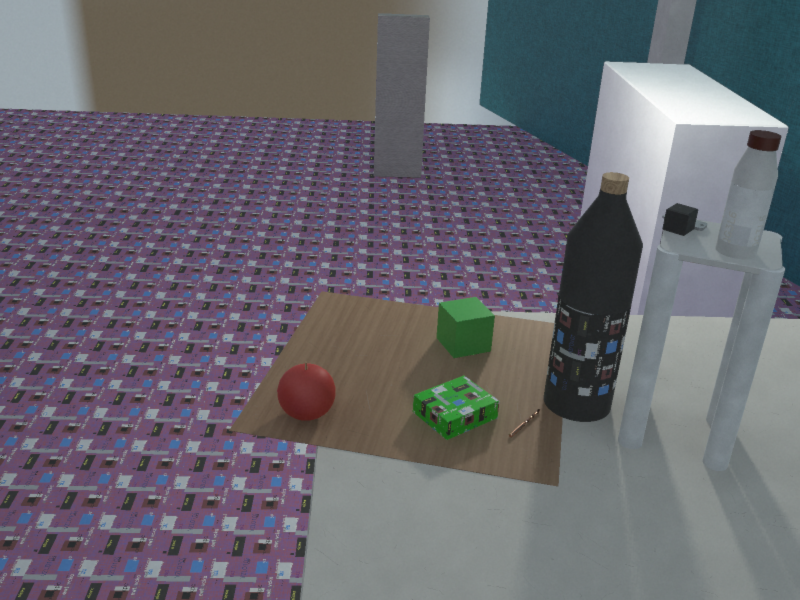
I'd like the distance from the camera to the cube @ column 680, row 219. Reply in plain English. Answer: Measured from the camera, the cube @ column 680, row 219 is 35.6 inches away.
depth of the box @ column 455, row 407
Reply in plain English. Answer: From the viewpoint of this photo, the box @ column 455, row 407 is 39.4 inches away.
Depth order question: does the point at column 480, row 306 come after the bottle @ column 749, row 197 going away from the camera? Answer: yes
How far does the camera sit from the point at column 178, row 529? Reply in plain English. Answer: The point at column 178, row 529 lies at roughly 81.9 inches from the camera.
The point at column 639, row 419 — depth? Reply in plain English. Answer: Measured from the camera, the point at column 639, row 419 is 38.1 inches away.
